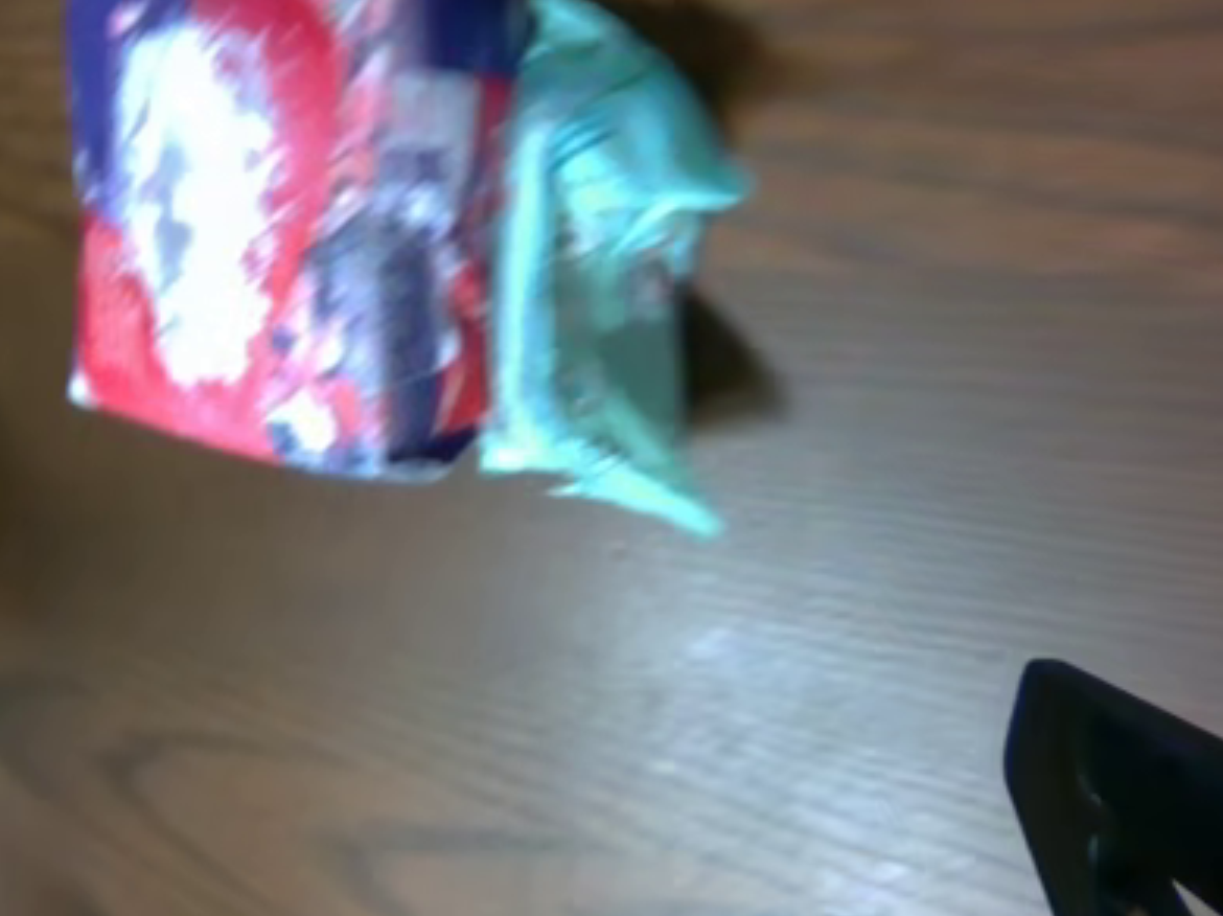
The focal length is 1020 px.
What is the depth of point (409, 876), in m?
0.357
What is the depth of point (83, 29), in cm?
26.9
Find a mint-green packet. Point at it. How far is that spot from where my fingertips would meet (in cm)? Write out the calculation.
Where the fingertips would meet: at (461, 780), depth ≈ 9.5 cm
Mint-green packet: at (622, 174), depth ≈ 21.9 cm
Ahead = object depth - fingertip depth = 21.9 - 9.5 = 12.4 cm
Right of the fingertips ≈ 3.4 cm
Down from the fingertips ≈ -8.5 cm
Distance = sqrt(ahead^2 + right^2 + down^2) = sqrt(12.4^2 + 3.4^2 + (-8.5)^2) = 15.4 cm
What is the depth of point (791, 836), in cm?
28.6
